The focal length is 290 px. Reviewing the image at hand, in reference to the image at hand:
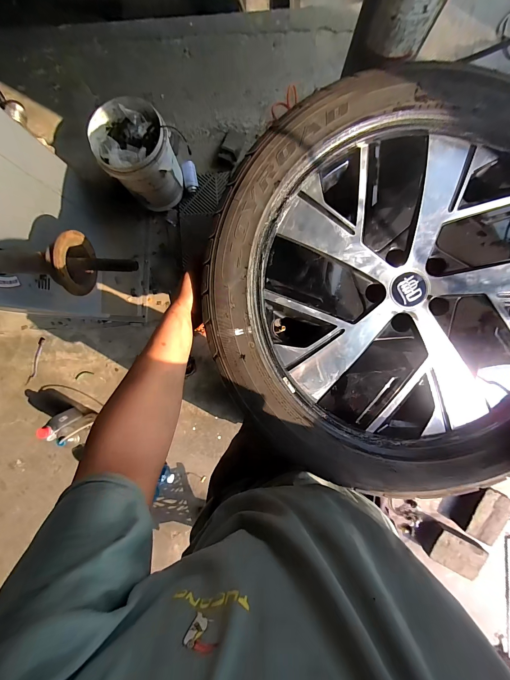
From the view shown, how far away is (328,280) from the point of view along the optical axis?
1.550ft

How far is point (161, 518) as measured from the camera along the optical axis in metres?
1.429

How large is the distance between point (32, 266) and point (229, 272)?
0.807 m

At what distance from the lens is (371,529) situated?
0.359 meters

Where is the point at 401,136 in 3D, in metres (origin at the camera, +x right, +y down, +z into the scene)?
(0.236, -0.327, 0.461)

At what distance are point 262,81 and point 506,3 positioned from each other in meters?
1.220

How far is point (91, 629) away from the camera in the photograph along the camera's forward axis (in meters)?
0.171

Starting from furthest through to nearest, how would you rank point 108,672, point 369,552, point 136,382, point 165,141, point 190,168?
point 190,168 > point 165,141 > point 136,382 > point 369,552 > point 108,672

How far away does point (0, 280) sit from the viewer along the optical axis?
79.5 cm

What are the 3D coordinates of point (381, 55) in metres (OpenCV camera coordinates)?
(0.276, -0.619, 0.623)

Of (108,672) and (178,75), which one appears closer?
(108,672)

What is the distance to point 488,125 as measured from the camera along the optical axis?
44.7 centimetres

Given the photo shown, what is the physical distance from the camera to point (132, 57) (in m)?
1.381

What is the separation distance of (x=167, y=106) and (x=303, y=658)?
1879 millimetres

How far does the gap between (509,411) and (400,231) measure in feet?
1.112

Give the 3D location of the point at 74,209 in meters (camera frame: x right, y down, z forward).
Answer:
(-0.740, -0.536, 1.172)

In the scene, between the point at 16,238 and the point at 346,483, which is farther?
the point at 16,238

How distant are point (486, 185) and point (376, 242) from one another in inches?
8.39

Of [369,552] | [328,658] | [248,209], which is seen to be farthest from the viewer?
[248,209]

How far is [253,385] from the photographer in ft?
1.490

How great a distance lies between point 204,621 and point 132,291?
1310 millimetres

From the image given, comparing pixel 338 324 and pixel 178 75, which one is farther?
pixel 178 75

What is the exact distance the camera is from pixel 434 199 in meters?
0.466
